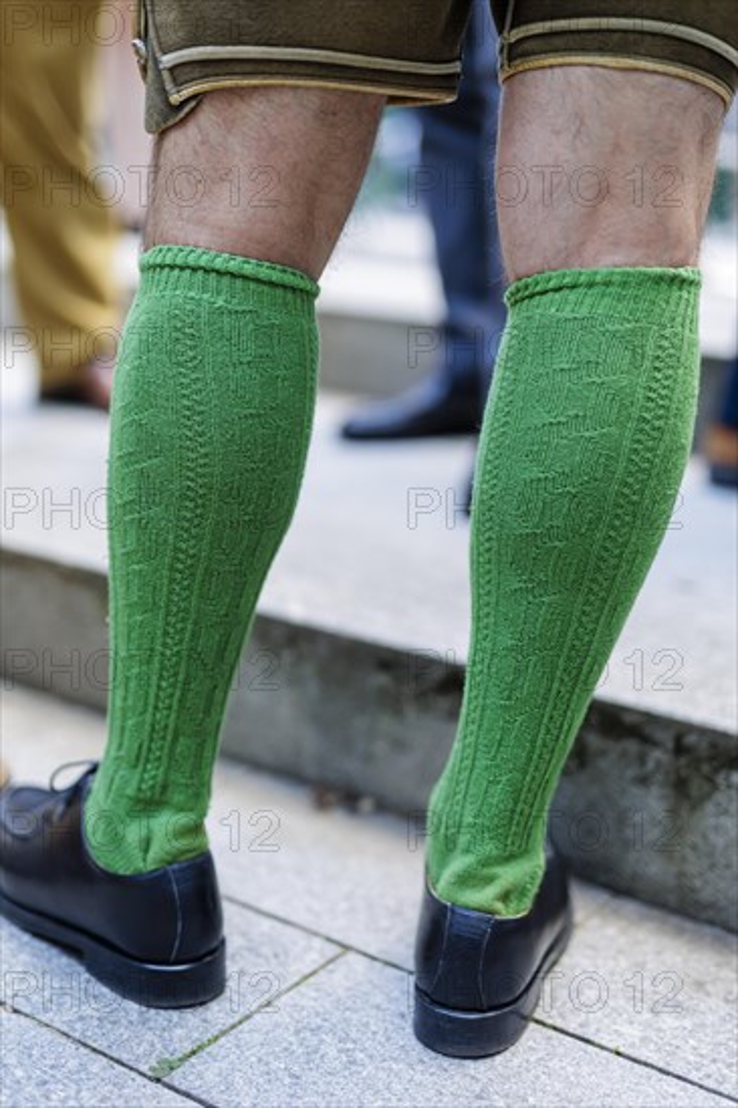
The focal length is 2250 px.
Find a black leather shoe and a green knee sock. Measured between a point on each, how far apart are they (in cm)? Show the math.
Black leather shoe: pixel (486, 970), depth ≈ 134.0 cm
Green knee sock: pixel (561, 552), depth ≈ 126.0 cm
Offset in the image plane ≈ 25.2 cm
Depth offset = 134.0 - 126.0 = 8.0 cm
Total distance = √(offset in the image plane² + depth offset²) = √(25.2² + 8.0²) = 26.4 cm
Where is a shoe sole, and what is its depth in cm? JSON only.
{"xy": [484, 1024], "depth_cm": 134.5}
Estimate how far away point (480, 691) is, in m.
1.314
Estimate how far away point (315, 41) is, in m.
1.211
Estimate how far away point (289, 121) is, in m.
1.242
